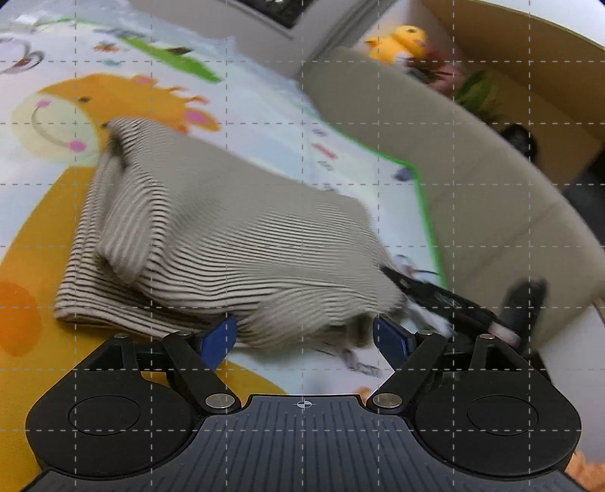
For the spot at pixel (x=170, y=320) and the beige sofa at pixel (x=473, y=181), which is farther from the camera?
beige sofa at pixel (x=473, y=181)

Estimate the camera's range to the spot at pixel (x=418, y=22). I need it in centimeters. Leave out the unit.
109.1

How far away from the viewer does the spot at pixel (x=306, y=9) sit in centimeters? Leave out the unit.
157.6

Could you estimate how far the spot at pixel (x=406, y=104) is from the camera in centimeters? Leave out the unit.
73.0

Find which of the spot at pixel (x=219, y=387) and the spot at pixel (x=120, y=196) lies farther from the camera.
spot at pixel (x=120, y=196)

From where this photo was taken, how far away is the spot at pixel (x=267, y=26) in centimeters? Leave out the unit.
161.6

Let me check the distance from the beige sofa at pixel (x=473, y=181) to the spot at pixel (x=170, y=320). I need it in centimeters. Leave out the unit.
61.2

